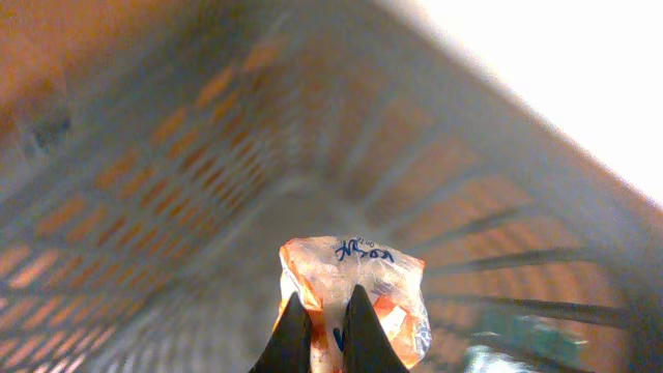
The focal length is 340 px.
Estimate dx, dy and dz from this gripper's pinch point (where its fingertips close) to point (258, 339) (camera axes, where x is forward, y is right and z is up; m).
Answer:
(0.265, -0.079, -0.130)

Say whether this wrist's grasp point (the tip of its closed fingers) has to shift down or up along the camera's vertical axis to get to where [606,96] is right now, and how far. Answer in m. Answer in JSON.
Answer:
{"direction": "up", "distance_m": 0.149}

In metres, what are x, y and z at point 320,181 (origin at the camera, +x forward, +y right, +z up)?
(0.395, -0.014, 0.006)

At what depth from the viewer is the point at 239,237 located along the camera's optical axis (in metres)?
0.384

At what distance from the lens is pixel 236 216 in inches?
15.16

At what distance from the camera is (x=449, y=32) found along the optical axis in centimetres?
50.6

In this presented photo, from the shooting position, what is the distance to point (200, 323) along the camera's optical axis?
0.359 metres

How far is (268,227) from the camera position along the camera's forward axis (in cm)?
38.8

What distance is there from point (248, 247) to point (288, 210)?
61 mm

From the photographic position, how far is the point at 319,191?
39.9 centimetres

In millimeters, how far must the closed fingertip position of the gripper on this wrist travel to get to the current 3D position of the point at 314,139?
250

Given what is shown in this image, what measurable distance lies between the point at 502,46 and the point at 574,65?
0.093 metres

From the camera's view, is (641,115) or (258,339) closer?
(258,339)

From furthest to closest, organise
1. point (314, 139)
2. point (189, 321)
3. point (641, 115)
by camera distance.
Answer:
point (641, 115)
point (189, 321)
point (314, 139)

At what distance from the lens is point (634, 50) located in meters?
0.367

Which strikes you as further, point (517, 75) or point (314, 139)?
point (517, 75)

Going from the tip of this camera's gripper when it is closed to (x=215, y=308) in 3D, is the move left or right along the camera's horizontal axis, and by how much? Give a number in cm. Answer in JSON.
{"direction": "left", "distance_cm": 12.6}

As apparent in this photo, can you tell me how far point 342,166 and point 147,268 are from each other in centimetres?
22.8

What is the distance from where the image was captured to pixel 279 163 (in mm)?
376

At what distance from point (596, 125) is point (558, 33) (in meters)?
0.146

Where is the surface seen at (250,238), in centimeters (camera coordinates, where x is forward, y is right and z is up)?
(38.4, -9.4, -5.9)

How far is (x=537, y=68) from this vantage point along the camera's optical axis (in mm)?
457

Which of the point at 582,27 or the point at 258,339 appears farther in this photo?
the point at 582,27

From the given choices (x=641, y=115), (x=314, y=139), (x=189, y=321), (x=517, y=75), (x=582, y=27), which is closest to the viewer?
(x=314, y=139)

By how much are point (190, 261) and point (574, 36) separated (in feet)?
1.702

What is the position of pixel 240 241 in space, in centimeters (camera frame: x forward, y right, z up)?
(38.3, -10.4, -6.2)

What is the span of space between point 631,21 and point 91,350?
65.6cm
